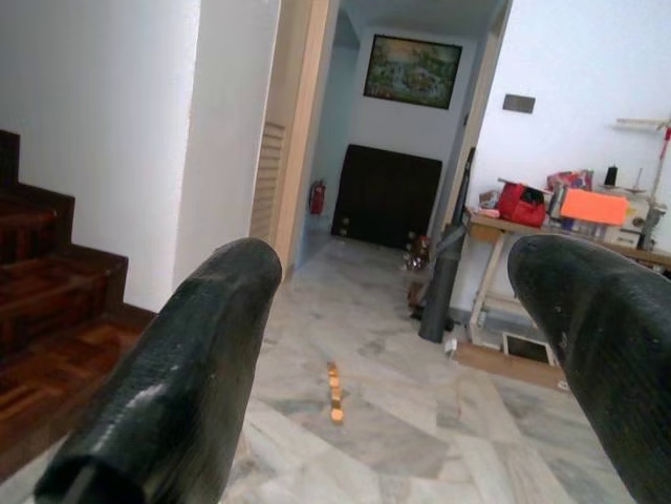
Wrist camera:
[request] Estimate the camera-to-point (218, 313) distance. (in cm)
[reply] 6.5 centimeters
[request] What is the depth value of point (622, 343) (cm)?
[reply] 6.8 centimeters
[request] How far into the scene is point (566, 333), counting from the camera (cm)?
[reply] 8.4 centimeters
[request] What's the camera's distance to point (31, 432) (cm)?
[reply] 92.1 centimeters
